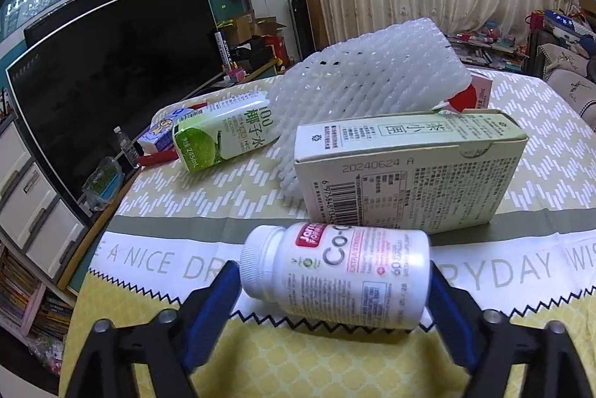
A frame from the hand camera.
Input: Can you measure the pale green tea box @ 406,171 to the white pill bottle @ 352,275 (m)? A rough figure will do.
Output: ~0.05 m
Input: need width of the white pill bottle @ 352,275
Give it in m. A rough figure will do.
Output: ~0.04 m
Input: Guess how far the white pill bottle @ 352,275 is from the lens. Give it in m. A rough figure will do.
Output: ~0.10 m
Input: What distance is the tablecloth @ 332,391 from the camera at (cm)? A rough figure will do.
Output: ~10 cm
